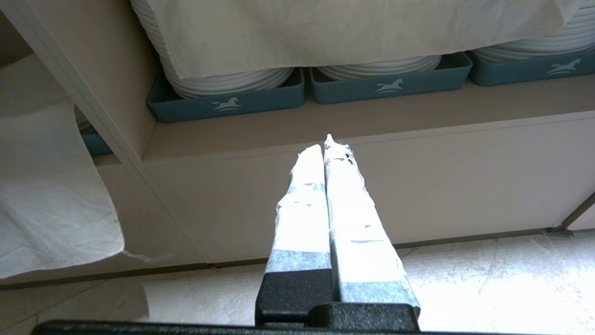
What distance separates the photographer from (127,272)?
72.8 cm

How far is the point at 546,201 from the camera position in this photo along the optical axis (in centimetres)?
63.8

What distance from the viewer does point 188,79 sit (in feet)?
1.531

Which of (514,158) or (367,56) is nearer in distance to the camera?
(367,56)

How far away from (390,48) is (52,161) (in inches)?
21.20

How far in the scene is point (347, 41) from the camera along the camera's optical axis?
1.387ft

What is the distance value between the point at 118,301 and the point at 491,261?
36.14 inches

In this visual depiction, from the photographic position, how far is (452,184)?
1.811 feet

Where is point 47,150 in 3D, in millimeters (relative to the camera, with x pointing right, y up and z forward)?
(-381, 29, 439)

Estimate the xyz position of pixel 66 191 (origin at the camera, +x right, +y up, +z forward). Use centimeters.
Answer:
(-36.3, -3.4, 45.5)

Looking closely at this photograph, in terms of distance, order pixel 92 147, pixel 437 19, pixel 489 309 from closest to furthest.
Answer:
pixel 437 19 → pixel 92 147 → pixel 489 309

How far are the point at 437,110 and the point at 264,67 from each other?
0.932 ft

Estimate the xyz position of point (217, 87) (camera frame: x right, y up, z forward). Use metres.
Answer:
(-0.132, 0.132, 0.474)

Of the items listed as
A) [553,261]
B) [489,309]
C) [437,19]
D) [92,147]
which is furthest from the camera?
[553,261]

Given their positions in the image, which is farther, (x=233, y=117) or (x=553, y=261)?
(x=553, y=261)

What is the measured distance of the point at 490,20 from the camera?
16.40 inches

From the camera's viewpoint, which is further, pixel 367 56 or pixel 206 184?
pixel 206 184

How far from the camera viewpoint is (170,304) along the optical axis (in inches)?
27.91

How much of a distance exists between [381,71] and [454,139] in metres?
0.160

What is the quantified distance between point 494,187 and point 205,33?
584 mm

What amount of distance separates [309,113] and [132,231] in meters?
0.422

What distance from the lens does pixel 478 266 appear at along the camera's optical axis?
706 millimetres

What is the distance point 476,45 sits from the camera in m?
0.445
